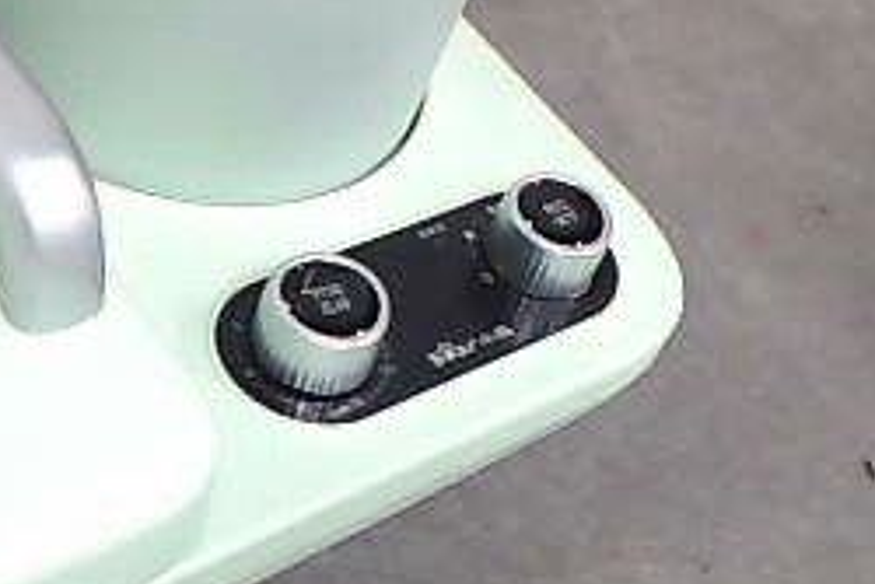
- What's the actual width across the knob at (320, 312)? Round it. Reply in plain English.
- To fit around the knob at (320, 312), the fingers should spread 3 cm.
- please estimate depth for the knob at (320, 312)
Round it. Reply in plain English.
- From the lens, the knob at (320, 312) is about 41 cm away.
